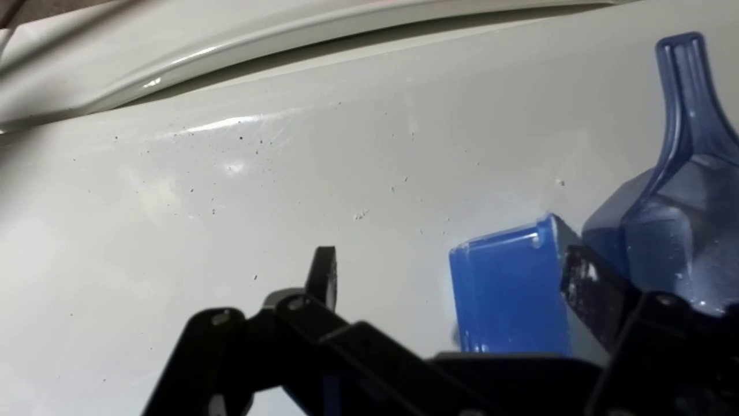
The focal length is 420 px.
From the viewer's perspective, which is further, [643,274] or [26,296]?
[26,296]

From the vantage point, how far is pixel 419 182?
237mm

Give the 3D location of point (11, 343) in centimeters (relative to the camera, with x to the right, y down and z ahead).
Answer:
(-23.6, 8.7, 27.7)

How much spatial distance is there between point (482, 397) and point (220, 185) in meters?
0.217

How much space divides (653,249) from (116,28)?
390mm

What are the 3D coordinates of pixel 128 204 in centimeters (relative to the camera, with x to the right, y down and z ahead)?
(-15.3, -0.4, 26.5)

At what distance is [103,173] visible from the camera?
0.269m

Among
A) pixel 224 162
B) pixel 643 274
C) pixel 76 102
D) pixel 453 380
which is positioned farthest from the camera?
pixel 76 102

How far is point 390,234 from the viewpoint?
0.783ft

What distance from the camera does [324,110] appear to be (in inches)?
9.73

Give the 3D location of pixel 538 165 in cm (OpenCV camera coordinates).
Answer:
(8.9, -2.4, 22.7)

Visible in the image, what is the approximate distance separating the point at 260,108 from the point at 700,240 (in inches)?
9.52

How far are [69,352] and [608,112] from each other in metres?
0.349

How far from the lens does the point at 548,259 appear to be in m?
0.173

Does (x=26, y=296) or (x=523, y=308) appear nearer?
(x=523, y=308)

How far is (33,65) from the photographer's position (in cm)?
32.8

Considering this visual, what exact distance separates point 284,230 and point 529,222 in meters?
0.137

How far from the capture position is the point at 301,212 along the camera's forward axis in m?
0.247

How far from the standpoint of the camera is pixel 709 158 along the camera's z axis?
15.6cm

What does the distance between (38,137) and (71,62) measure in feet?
0.239

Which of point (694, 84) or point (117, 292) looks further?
point (117, 292)

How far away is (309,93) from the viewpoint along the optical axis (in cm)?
24.9

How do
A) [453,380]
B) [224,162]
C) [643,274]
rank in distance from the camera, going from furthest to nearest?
1. [224,162]
2. [643,274]
3. [453,380]
